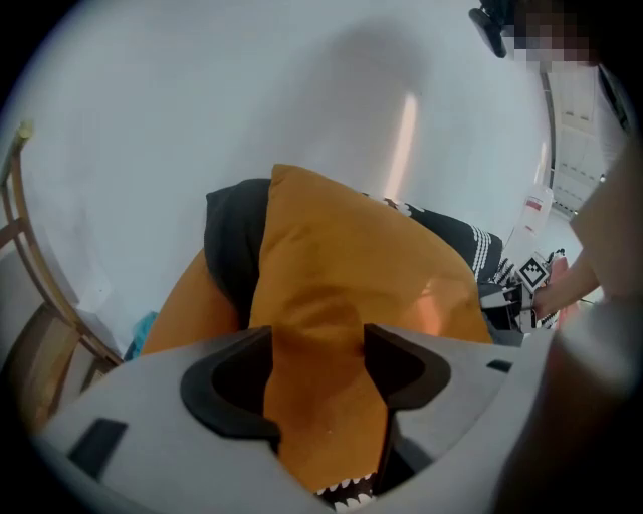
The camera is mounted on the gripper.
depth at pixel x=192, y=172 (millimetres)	183
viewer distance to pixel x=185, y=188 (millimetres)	190
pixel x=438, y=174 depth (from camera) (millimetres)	264
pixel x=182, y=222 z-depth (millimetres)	209
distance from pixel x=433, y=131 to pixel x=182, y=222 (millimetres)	512
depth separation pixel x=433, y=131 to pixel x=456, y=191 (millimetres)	80
